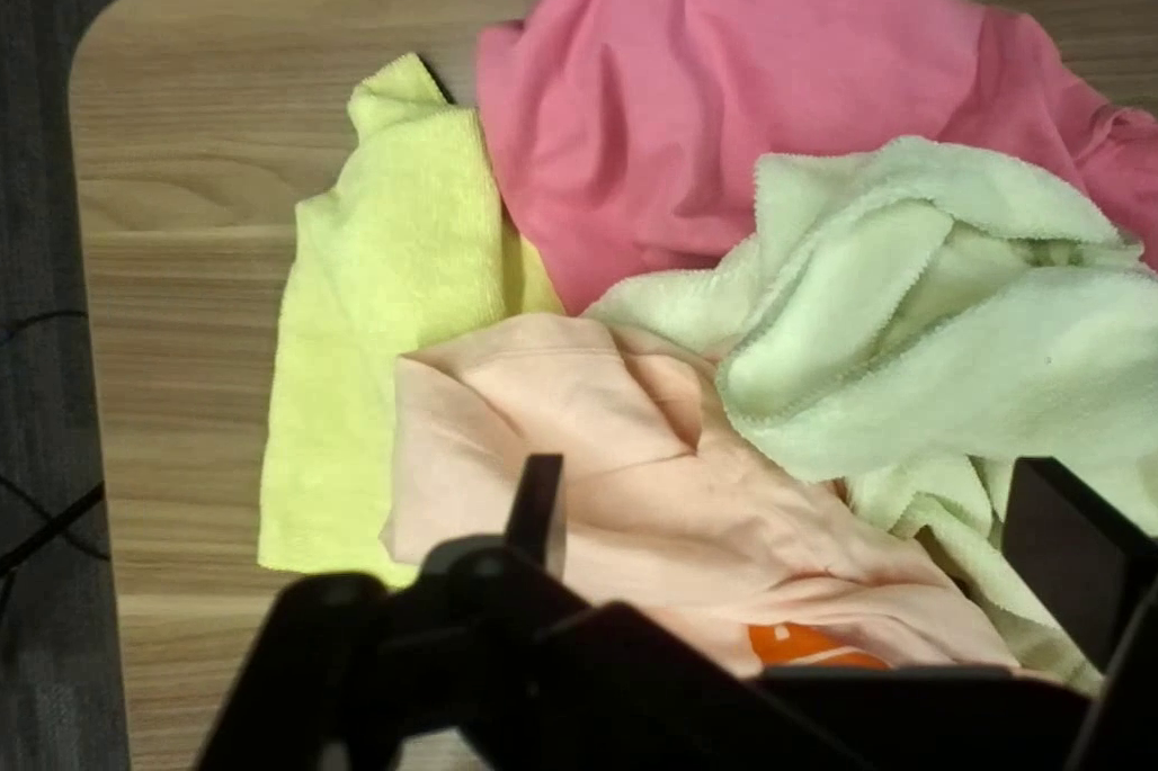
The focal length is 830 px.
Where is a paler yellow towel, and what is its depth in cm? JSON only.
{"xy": [937, 319], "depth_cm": 24.9}
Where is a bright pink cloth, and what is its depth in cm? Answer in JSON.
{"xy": [682, 65], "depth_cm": 29.1}
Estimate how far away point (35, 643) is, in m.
1.203
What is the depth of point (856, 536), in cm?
27.9
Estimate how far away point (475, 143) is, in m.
0.313
